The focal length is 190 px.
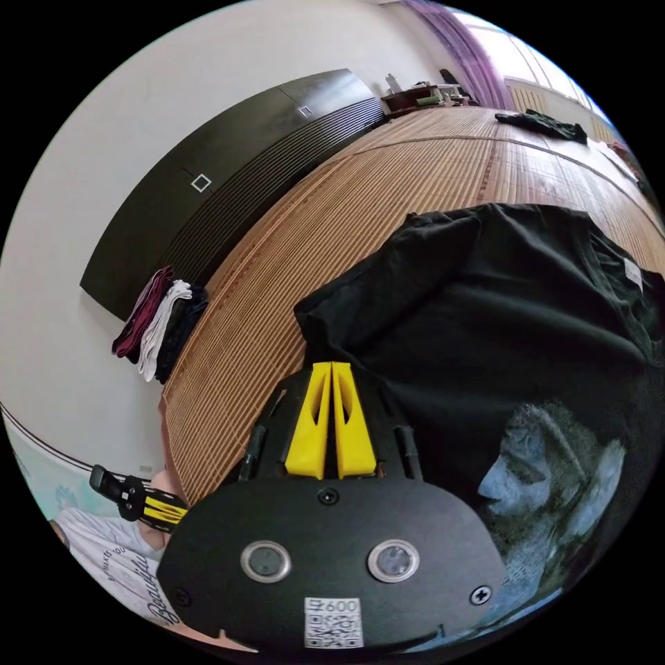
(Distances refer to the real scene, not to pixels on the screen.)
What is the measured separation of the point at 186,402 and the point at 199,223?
3.131ft

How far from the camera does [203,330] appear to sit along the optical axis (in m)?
0.540

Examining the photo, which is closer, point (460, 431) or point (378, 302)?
point (460, 431)

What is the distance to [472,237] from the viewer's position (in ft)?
0.597

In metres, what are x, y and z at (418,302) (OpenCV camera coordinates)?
(0.097, -0.044, 0.202)

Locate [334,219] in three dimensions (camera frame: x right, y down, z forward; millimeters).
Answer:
(7, -270, 386)

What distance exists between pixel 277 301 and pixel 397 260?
235mm

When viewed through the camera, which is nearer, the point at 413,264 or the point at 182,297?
the point at 413,264

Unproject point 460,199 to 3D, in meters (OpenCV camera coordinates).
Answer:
(0.212, -0.231, 0.226)

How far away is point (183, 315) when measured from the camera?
0.587 metres

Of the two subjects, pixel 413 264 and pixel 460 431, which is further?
pixel 413 264

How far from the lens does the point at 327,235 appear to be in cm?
37.0

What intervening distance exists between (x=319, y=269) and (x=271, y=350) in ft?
0.534

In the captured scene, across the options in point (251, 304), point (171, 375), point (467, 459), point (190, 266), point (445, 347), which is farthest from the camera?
point (190, 266)

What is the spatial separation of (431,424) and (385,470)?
118 millimetres

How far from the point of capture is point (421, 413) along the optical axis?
15.5 cm

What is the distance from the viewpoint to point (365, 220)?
327mm

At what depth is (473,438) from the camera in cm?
12.3

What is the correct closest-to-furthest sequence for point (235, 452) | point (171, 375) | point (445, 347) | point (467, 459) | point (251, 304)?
point (467, 459) < point (445, 347) < point (235, 452) < point (251, 304) < point (171, 375)

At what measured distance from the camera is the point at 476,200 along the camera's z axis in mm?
208

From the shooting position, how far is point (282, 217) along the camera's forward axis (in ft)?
1.838

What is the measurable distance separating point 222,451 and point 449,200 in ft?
1.931

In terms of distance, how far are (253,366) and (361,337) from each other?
20.9cm
